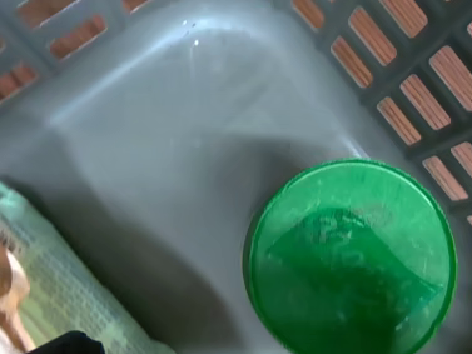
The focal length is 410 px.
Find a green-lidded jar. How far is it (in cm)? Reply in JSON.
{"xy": [349, 260], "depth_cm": 12.4}
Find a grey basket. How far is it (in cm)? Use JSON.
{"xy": [249, 83], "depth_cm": 20.6}
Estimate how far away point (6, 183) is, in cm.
18.7
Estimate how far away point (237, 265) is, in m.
0.20
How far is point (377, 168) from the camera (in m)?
0.13
